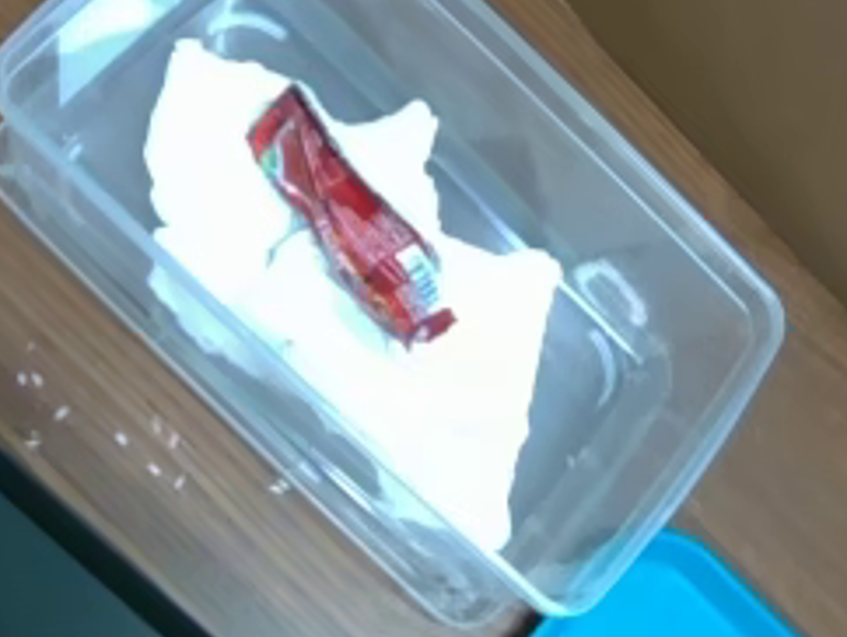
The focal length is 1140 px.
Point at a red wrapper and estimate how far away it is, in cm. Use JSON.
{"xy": [379, 250], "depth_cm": 53.0}
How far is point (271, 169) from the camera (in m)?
0.543
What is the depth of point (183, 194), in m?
0.531
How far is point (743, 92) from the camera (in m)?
0.599
